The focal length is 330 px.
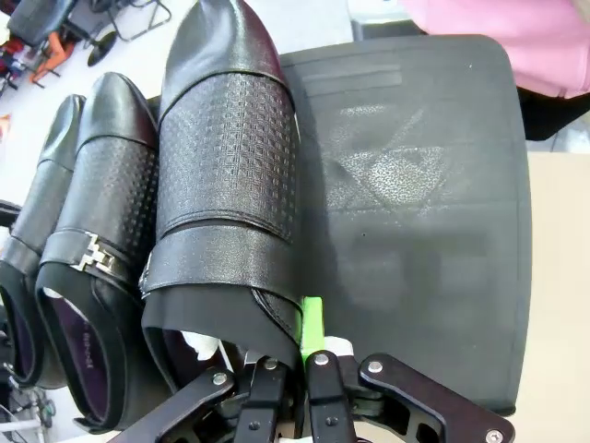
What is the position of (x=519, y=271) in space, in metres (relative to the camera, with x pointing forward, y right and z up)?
(0.172, 0.137, -0.027)

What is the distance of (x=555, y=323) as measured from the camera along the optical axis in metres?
0.220

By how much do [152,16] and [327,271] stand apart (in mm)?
2662

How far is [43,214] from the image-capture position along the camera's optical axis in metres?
0.221

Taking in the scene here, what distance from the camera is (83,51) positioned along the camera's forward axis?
231.4 cm

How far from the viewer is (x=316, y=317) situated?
0.129m

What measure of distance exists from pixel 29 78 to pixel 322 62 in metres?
4.230

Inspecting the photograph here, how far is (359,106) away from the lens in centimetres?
19.8

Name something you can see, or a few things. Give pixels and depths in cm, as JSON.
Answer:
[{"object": "stand", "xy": [415, 202], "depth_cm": 19.2}]

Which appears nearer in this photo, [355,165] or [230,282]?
[230,282]

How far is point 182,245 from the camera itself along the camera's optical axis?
121mm

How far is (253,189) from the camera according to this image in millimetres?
132

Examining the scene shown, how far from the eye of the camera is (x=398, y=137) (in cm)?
19.2

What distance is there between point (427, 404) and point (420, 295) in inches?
4.95

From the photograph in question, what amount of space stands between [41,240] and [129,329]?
0.120 metres

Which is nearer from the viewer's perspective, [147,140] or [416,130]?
[416,130]

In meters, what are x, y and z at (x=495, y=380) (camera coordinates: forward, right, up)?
(0.178, 0.132, -0.101)

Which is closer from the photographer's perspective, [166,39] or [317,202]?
[317,202]
